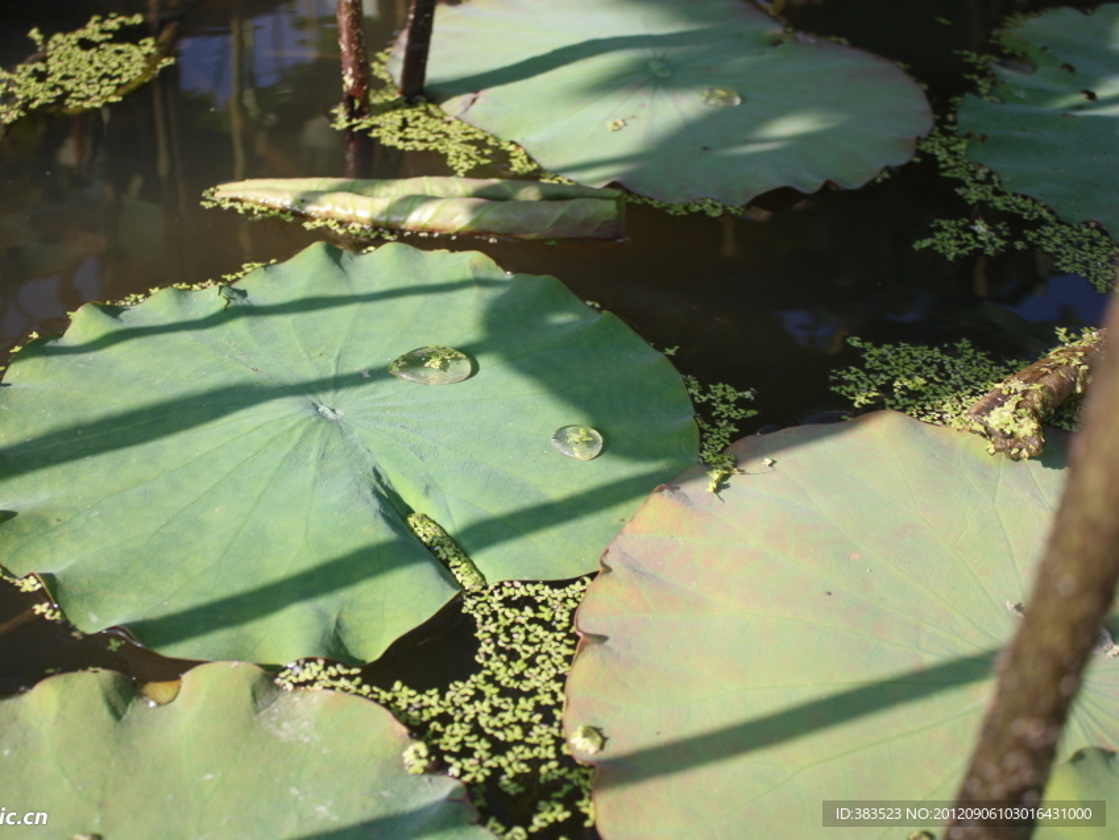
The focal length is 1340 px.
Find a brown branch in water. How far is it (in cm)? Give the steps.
Location: (1036, 396)
Opposite edges: (989, 439), (1105, 334)
Span in the image = sqrt((1105 - 989)**2 + (439 - 334)**2) = 156 px
Actual span ~ 6.0 cm
Depth = focal length * actual span / span in the image = 1340 * 6.0 / 156 = 51.5 cm
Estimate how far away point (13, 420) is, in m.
0.520
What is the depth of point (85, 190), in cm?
67.9
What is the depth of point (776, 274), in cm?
63.5
